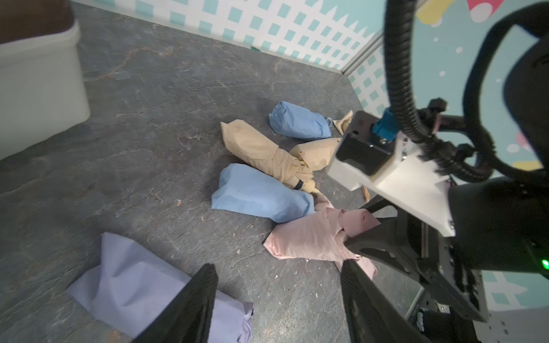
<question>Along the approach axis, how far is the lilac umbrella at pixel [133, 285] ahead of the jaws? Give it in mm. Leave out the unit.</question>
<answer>48</answer>
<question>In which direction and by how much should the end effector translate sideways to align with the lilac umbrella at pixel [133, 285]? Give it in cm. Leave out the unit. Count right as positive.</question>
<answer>-13.1</answer>
